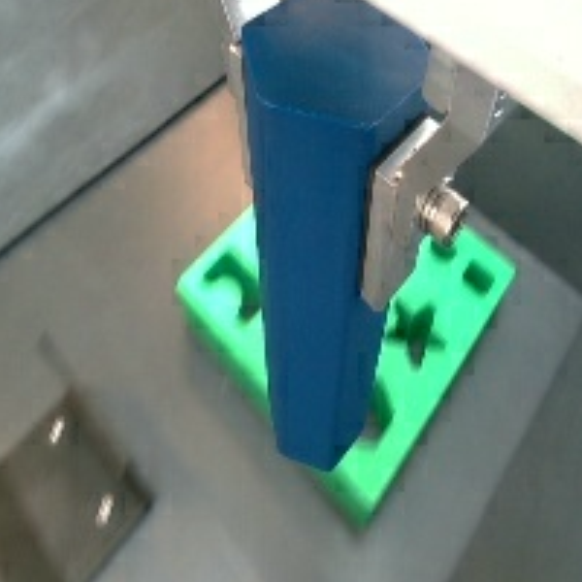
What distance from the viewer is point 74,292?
485 millimetres

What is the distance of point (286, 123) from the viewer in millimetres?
107

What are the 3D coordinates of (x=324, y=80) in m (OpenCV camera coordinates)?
(0.008, -0.039, 0.111)

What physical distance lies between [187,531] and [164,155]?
348mm

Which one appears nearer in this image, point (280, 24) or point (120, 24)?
point (280, 24)

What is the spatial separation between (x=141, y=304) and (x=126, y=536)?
17.7cm

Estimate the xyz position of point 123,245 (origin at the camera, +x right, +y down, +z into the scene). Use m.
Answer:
(-0.186, -0.038, 0.511)

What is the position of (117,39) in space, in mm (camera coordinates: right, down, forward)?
(-212, -232, 566)

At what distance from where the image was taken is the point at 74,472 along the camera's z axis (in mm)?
393

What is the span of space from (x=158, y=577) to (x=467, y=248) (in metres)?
0.355

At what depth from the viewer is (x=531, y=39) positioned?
0.217 feet

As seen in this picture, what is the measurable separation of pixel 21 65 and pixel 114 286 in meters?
0.220

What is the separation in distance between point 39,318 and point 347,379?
1.363 ft

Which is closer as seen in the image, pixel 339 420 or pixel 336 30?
pixel 336 30

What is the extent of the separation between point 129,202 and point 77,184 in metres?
0.064

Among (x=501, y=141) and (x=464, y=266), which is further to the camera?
(x=501, y=141)

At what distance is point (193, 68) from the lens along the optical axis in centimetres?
61.3

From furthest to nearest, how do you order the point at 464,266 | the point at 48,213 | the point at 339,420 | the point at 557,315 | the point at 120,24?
1. the point at 120,24
2. the point at 48,213
3. the point at 557,315
4. the point at 464,266
5. the point at 339,420

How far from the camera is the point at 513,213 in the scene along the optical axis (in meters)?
0.497

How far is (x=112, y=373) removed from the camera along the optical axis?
442mm

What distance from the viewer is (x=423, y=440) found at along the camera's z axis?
0.408 metres

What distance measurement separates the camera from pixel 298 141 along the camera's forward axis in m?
0.109

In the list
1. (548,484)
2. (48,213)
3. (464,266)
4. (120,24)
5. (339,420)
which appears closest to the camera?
(339,420)
